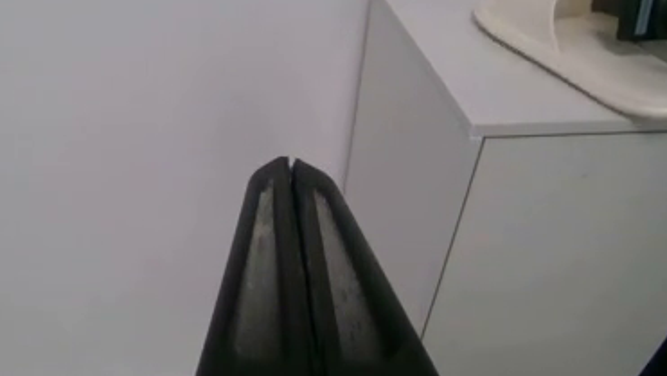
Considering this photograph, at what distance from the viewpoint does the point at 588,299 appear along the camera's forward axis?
1.682ft

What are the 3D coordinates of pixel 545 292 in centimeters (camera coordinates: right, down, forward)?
(16.5, 8.3, 49.3)

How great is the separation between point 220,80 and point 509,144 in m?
0.328

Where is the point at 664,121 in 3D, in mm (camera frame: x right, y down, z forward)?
(203, -41, 401)

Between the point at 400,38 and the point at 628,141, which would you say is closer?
the point at 628,141

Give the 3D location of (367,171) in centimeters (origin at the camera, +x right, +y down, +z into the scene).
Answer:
(3.3, -1.6, 62.4)

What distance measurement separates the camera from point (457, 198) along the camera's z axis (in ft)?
1.357

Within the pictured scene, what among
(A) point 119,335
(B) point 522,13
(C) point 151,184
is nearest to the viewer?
(B) point 522,13

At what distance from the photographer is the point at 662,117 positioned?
389mm

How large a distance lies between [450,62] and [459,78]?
0.078 ft

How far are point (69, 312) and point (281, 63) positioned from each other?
1.531 ft

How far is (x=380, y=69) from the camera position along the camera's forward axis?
22.28 inches

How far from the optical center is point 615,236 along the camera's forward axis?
46.5cm

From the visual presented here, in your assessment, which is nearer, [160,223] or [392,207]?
[392,207]

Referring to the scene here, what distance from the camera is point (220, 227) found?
2.396ft

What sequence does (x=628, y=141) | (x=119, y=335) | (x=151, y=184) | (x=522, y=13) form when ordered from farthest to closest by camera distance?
(x=119, y=335) → (x=151, y=184) → (x=522, y=13) → (x=628, y=141)

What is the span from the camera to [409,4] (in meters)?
0.532

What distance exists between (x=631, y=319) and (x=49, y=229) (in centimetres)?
62.1

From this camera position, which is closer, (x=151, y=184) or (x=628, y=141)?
(x=628, y=141)

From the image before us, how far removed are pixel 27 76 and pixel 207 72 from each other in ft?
0.596

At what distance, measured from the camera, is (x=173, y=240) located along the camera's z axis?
2.394ft

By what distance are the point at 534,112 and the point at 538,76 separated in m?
0.057

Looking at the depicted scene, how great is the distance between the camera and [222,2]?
0.557m
